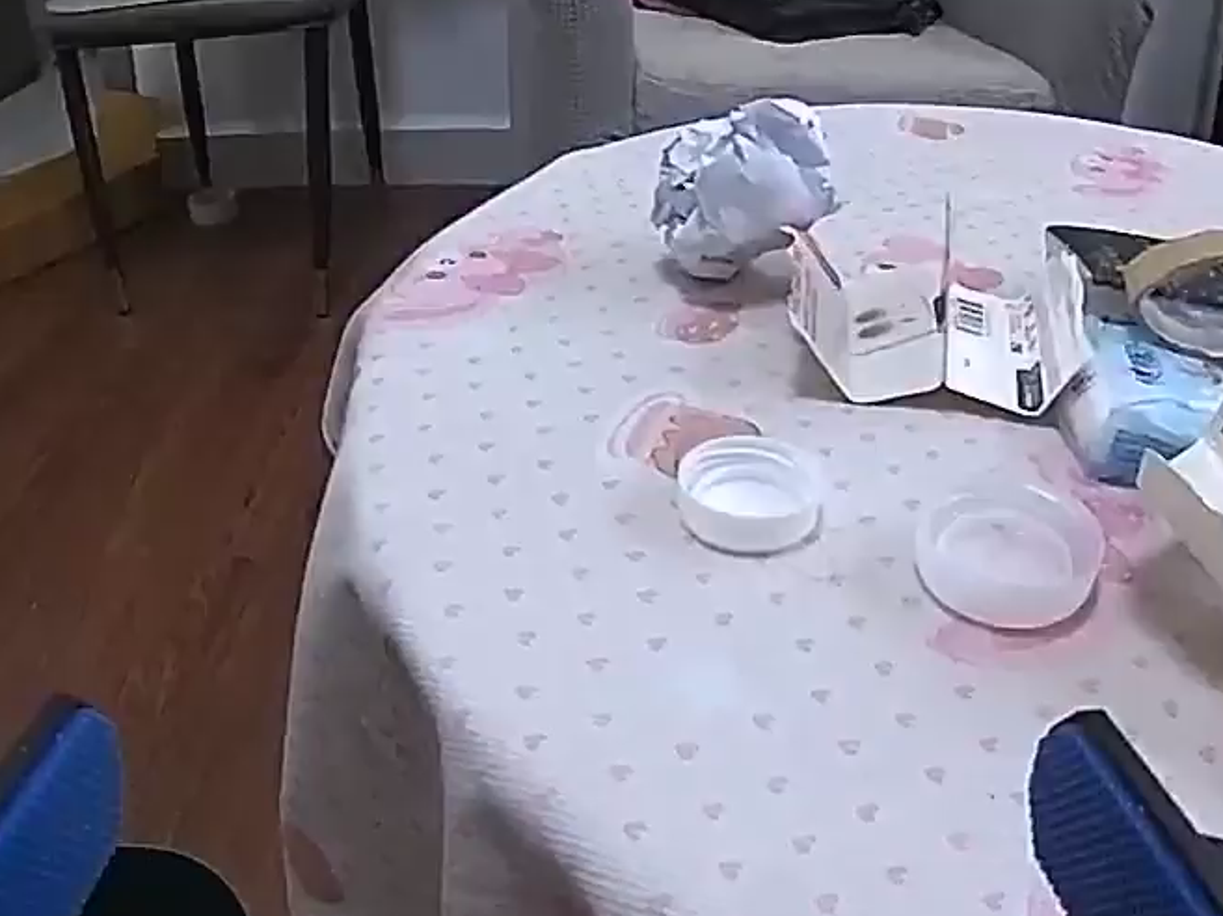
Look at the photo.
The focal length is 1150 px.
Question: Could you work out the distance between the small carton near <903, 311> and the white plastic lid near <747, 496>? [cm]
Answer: 10.4

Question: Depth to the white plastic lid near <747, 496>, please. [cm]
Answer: 24.8

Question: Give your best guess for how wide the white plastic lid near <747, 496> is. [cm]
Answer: 3.2

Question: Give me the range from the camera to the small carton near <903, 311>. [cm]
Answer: 32.1

